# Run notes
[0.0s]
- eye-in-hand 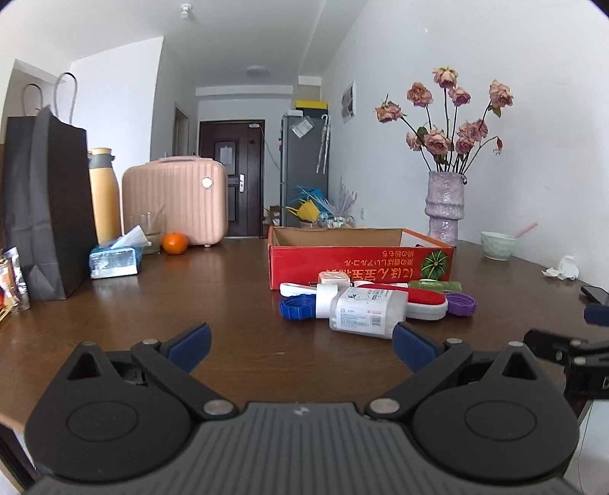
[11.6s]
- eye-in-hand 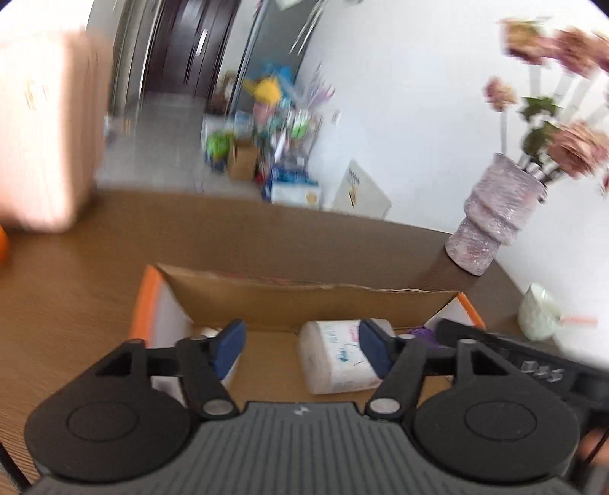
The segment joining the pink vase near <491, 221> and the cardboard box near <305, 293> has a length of 0.4 metres.
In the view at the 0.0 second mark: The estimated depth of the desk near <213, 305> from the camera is 0.4 metres.
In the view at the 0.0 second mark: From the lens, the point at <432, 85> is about 1.1 metres away.
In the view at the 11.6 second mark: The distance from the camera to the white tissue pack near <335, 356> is 0.2 metres.
